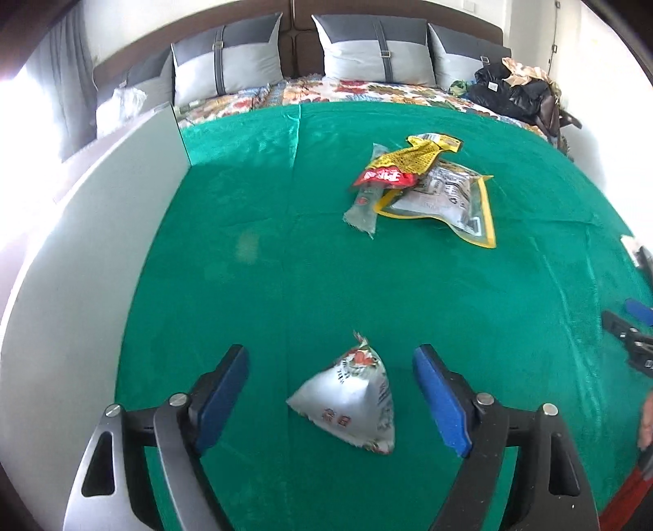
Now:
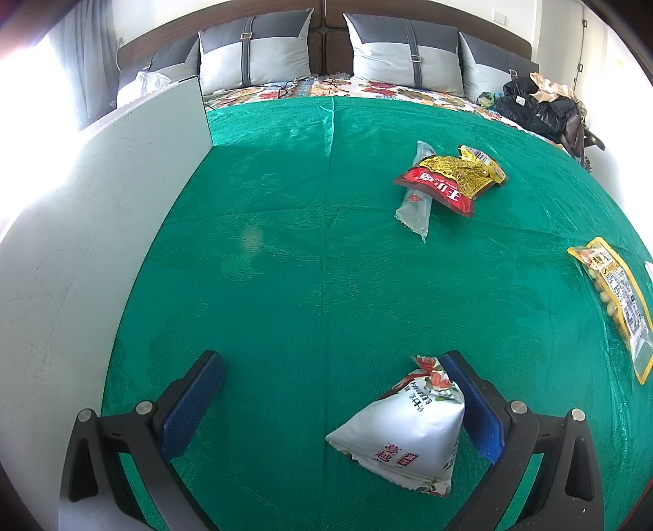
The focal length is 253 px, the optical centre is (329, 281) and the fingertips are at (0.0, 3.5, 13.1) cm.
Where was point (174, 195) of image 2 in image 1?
[160, 215]
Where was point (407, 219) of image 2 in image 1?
[354, 221]
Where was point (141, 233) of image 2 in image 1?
[135, 252]
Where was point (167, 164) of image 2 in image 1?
[151, 190]
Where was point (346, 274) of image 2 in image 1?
[304, 273]
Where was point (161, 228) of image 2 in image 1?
[152, 246]
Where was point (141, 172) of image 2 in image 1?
[130, 201]
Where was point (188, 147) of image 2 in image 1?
[168, 171]
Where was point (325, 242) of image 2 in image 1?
[287, 246]
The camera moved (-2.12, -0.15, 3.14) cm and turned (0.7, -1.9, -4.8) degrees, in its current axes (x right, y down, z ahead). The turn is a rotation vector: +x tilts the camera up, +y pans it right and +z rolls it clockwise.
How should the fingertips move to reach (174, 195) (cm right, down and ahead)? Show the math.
In image 1: (160, 215)
Lens distortion: significant, but it mostly cancels in the depth
Without the rotation = (160, 215) rotated by (-0.7, 1.9, 4.8) degrees = (178, 206)
Parallax in y = 206 - 195 = 11 px
Pixels from centre = 206 - 281 = -75 px
Depth = (focal length × move down - pixels from centre × move ahead) / parallax = (253 × (-0.15) - (-75) × 3.14) / 11 = (-37.95 - (-235.5)) / 11 = 197.55 / 11 = 18.0 cm
Right of the camera ≈ -13.5 cm
Down from the camera ≈ -7.5 cm
From the fingertips = (right, down, depth) - fingertips = (-13.5, -7.5, 18.0) - (0.0, 3.5, 13.1) = (-13.5, -11.0, 4.9) cm
Would the fingertips close on that exact spot? no
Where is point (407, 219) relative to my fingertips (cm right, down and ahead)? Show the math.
In image 1: (354, 221)
Lens distortion: small
Without the rotation = (354, 221) rotated by (-0.7, 1.9, 4.8) degrees = (367, 227)
Parallax in x = 367 - 407 = -40 px
Pixels from centre = 367 - 329 = 38 px
Depth = (focal length × move right - pixels from centre × move ahead) / parallax = (253 × (-2.12) - 38 × 3.14) / (-40) = (-536.36 - 119.32) / (-40) = -655.68 / (-40) = 16.4 cm
Right of the camera ≈ 5.3 cm
Down from the camera ≈ -4.2 cm
From the fingertips = (right, down, depth) - fingertips = (5.3, -4.2, 16.4) - (0.0, 3.5, 13.1) = (5.3, -7.7, 3.3) cm
Would the fingertips close on that exact spot? no
